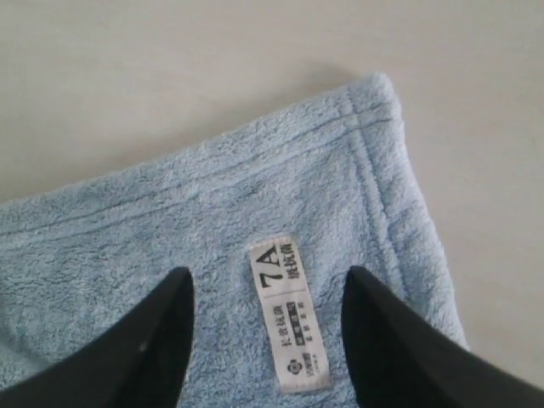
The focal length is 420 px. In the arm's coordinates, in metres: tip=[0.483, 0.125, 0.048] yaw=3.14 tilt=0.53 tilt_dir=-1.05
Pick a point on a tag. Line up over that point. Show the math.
Tag: pixel (291, 310)
Spot straight below the gripper: (297, 281)
Offset right in the picture: about -0.003 m
Offset up in the picture: about -0.011 m
Picture right, in the arm's axes = (cos(yaw), sin(yaw)) = (cos(3.14), sin(3.14)) = (-1.000, 0.002)
Picture up, in the arm's axes = (-sin(yaw), cos(yaw)) = (-0.002, -1.000)
Move = offset right * picture right + offset up * picture up = -0.003 * (-1.000, 0.002) + (-0.011) * (-0.002, -1.000) = (0.003, 0.011) m
Goal = tip + move = (0.483, 0.125) + (0.003, 0.011) = (0.486, 0.136) m
Distance to move = sqrt(0.003^2 + 0.011^2) = 0.011 m
Lined up to begin with (within 0.02 m)? 0.011 < 0.02, so yes
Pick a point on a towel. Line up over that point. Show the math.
Towel: pixel (171, 221)
Spot straight below the gripper: (297, 281)
Offset right in the picture: about -0.054 m
Offset up in the picture: about 0.022 m
Picture right, in the arm's axes = (cos(yaw), sin(yaw)) = (cos(3.14), sin(3.14)) = (-1.000, 0.002)
Picture up, in the arm's axes = (-sin(yaw), cos(yaw)) = (-0.002, -1.000)
Move = offset right * picture right + offset up * picture up = -0.054 * (-1.000, 0.002) + 0.022 * (-0.002, -1.000) = (0.054, -0.022) m
Goal = tip + move = (0.483, 0.125) + (0.054, -0.022) = (0.537, 0.103) m
Distance to move = sqrt(0.054^2 + (-0.022)^2) = 0.058 m
Lined up to begin with (within 0.02 m)? 0.058 >= 0.02, so no
